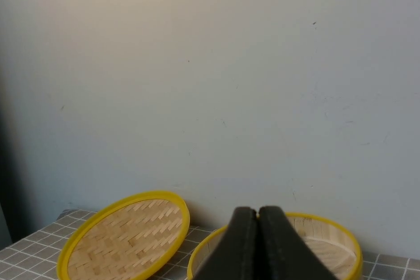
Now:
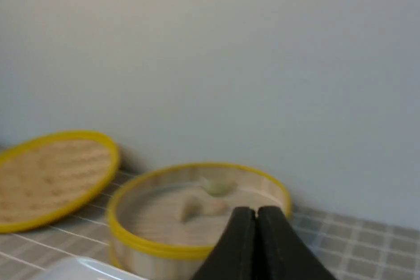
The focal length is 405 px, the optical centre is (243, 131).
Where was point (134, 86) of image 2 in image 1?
[199, 147]
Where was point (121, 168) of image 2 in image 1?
[192, 224]
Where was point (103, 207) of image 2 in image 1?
[182, 266]
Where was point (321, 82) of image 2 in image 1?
[376, 126]
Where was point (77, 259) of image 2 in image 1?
out of view
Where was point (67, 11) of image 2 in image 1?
[135, 88]
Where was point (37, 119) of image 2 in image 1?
[117, 185]
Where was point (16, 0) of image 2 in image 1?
[92, 84]
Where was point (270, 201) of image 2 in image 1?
[340, 250]
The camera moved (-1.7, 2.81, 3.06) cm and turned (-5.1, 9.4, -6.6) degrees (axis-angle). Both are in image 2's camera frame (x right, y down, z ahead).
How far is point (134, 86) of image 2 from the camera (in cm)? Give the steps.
In image 1: (199, 147)
Lens distortion: small
Corrected for the turn = (199, 147) rotated by (5.1, -9.4, 6.6) degrees = (130, 102)
Disparity in y = 102 - 86 = 16 px
Pixels from centre = 102 - 131 = -29 px
Depth = (focal length * move down - pixels from centre * move ahead) / disparity = (405 * 2.81 - (-29) * 3.06) / 16 = (1138.05 - (-88.74)) / 16 = 1226.79 / 16 = 76.7 cm
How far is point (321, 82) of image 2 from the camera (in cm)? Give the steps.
In image 1: (376, 126)
Lens distortion: small
Corrected for the turn = (376, 126) rotated by (5.1, -9.4, 6.6) degrees = (308, 102)
Disparity in y = 102 - 82 = 20 px
Pixels from centre = 102 - 131 = -29 px
Depth = (focal length * move down - pixels from centre * move ahead) / disparity = (405 * 2.81 - (-29) * 3.06) / 20 = (1138.05 - (-88.74)) / 20 = 1226.79 / 20 = 61.3 cm
